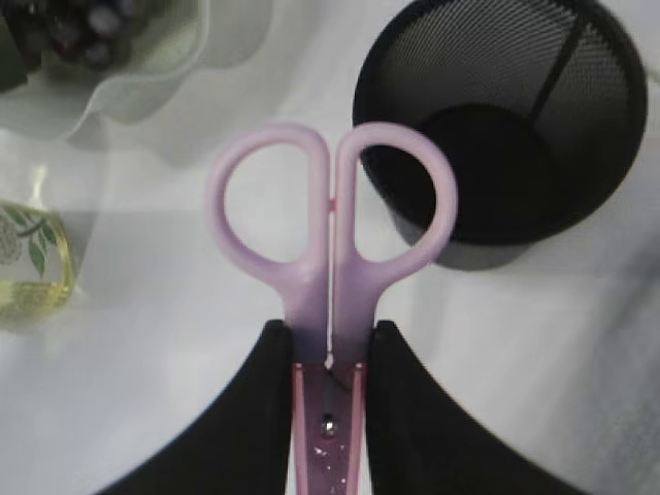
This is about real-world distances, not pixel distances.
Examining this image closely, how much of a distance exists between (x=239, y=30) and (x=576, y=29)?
19.0cm

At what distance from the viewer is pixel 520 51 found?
0.611 feet

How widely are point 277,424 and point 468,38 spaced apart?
0.15 meters

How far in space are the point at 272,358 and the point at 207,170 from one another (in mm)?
201

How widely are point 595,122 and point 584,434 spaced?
137mm

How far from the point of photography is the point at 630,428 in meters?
0.22

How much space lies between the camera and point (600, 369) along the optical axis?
0.22m

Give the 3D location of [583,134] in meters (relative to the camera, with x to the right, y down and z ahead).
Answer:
(0.091, -0.034, 0.185)

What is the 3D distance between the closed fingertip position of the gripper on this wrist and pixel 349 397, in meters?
0.02

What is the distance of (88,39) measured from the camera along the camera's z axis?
27.8cm

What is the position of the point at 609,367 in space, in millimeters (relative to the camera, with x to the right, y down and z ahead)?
(121, 61, 223)

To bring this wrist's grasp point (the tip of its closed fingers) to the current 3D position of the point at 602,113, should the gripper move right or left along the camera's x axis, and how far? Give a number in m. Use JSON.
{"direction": "right", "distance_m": 0.087}

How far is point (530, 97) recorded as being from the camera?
0.21m

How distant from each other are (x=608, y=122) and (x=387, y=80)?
7.2 centimetres

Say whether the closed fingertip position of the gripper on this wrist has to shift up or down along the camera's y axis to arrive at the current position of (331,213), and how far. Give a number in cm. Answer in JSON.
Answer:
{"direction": "up", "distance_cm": 2.9}

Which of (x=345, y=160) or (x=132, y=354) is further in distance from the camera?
(x=132, y=354)

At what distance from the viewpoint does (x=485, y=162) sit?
0.800 feet

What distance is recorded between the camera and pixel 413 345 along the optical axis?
9.56 inches

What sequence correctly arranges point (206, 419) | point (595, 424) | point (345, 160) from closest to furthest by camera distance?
point (206, 419) < point (345, 160) < point (595, 424)

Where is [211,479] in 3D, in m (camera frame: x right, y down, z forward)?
(-0.015, 0.031, 0.063)

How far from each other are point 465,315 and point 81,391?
0.679 ft

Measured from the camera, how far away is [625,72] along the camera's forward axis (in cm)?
14.5

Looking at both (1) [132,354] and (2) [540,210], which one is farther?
(1) [132,354]

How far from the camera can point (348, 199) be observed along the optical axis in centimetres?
10.8

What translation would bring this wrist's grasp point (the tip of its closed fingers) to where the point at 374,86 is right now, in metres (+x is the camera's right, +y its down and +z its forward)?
(0.015, -0.072, 0.047)

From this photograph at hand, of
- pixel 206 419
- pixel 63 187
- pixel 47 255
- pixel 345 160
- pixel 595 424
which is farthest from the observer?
pixel 63 187

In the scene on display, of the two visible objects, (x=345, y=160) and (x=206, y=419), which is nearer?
(x=206, y=419)
